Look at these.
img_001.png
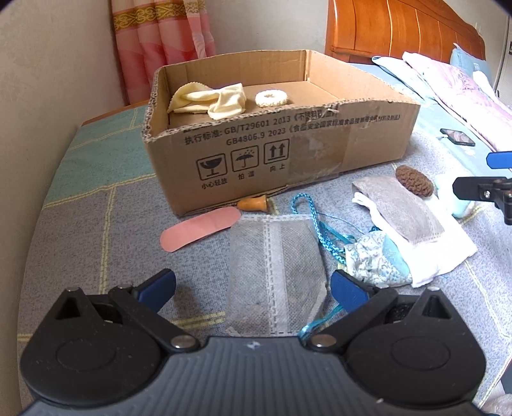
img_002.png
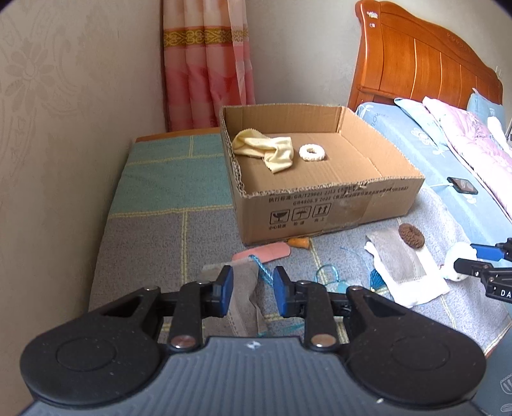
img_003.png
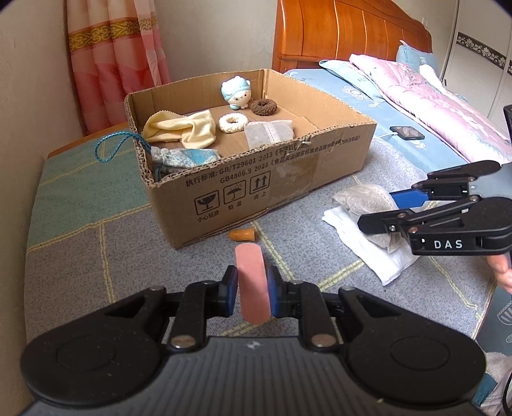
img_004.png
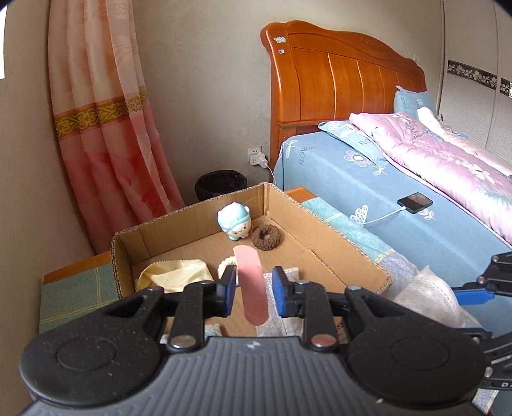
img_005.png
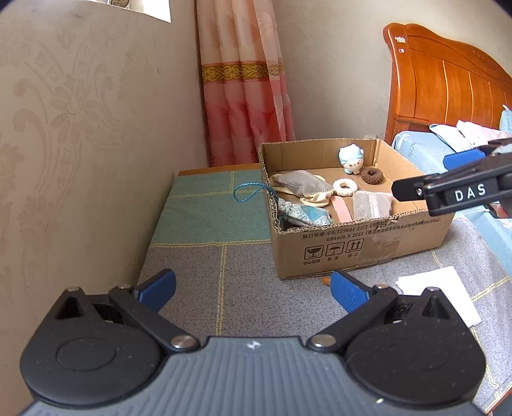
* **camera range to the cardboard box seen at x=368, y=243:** 24.6 cm.
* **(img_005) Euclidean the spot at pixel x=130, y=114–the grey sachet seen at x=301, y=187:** 28.3 cm.
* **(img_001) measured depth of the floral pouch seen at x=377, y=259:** 13.9 cm.
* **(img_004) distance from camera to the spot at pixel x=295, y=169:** 109.0 cm.
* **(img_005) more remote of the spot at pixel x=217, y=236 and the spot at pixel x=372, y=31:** The spot at pixel x=372, y=31.
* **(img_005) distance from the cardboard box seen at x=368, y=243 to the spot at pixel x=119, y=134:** 34.5 cm.
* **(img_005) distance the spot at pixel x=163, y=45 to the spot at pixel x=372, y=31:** 113.1 cm.
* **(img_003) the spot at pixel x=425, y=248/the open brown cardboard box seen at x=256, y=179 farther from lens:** The open brown cardboard box seen at x=256, y=179.
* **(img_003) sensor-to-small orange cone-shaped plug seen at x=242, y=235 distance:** 21.1 cm.
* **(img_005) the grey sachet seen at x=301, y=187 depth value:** 34.9 cm.
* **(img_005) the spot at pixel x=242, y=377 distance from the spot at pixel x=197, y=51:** 90.1 cm.
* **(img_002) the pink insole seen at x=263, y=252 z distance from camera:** 26.3 cm.
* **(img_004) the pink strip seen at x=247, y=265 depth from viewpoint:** 15.6 cm.
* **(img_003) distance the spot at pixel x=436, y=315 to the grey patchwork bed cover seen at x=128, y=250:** 30.3 cm.
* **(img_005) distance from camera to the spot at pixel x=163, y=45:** 39.0 cm.
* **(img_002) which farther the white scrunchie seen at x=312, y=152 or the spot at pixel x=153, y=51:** The spot at pixel x=153, y=51.
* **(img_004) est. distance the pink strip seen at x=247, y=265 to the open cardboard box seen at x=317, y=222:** 17.3 cm.
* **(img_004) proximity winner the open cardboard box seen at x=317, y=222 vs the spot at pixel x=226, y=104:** The open cardboard box seen at x=317, y=222.
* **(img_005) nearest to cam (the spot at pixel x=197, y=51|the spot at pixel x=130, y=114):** The spot at pixel x=130, y=114.
